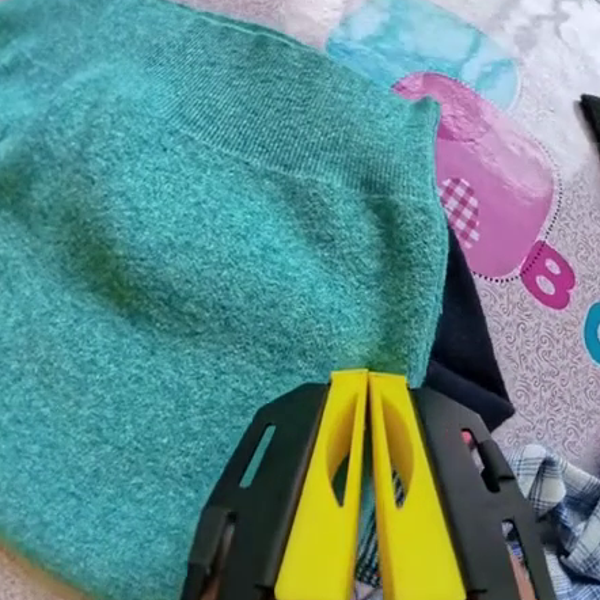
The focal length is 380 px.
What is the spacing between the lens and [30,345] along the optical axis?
140 mm

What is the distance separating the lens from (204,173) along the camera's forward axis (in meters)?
0.161

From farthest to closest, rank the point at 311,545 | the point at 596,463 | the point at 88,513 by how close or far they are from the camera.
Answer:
1. the point at 596,463
2. the point at 88,513
3. the point at 311,545

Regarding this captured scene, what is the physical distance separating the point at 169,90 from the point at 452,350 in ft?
0.590

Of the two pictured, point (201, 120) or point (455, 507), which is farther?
point (201, 120)

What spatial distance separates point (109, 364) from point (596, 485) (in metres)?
0.236

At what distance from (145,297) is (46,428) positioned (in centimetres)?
6.8

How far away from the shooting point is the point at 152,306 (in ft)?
0.473

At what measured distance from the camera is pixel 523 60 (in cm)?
21.3

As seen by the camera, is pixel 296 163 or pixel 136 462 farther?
pixel 296 163

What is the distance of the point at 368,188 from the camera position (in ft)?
0.529

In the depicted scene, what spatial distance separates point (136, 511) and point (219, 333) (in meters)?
0.077

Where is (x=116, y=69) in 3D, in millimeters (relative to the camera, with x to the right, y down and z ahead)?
(-94, -117, 167)

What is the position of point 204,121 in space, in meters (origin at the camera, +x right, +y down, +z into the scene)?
(-0.045, -0.083, 0.168)

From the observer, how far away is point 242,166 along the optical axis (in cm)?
16.4

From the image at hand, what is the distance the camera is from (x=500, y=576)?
0.158ft

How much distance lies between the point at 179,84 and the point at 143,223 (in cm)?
7.9

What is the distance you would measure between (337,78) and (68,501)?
0.222 meters

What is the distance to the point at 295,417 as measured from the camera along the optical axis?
95 millimetres

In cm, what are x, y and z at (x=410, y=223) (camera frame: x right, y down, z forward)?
(4.4, -3.2, 15.1)

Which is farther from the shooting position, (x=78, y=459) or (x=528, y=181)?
(x=528, y=181)

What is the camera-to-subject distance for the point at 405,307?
0.475 ft

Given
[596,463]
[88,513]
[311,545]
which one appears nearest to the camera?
[311,545]
